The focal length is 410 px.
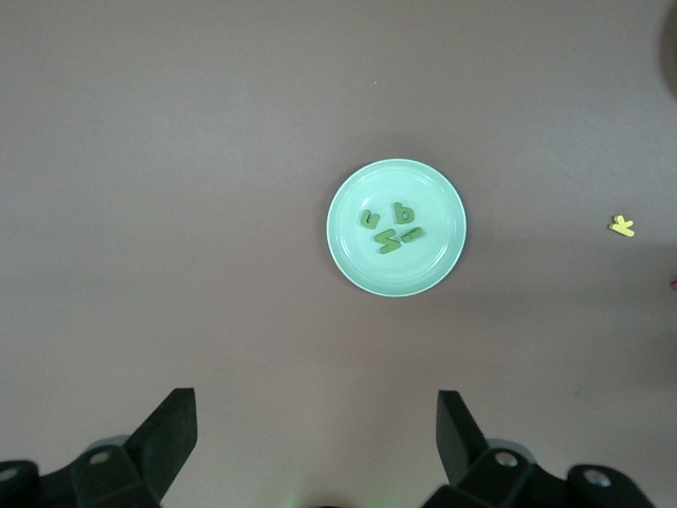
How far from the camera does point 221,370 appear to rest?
0.68 metres

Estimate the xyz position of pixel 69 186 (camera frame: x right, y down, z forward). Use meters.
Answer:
(-0.425, -0.112, 0.634)

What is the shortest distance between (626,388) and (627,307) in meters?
0.13

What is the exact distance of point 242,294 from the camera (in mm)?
650

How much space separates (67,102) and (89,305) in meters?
0.32

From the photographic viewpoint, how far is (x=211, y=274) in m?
0.65

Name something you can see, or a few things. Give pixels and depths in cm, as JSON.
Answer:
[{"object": "green letters", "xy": [405, 215], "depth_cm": 60.6}, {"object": "green plate", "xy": [444, 201], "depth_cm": 59.3}]

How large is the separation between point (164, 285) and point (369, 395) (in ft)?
1.23

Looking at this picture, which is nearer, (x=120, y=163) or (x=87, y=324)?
(x=120, y=163)

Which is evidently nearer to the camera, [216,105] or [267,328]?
[216,105]

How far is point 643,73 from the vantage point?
1.834 feet

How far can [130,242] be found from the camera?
0.65 metres

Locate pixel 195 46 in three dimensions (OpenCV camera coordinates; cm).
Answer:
(-21.1, -30.6, 58.6)

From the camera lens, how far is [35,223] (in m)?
0.65

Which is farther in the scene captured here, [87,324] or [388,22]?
[87,324]

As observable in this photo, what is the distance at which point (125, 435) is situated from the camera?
70.8 centimetres

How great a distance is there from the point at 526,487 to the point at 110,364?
29.18 inches

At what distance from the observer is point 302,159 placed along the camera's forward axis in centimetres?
60.7
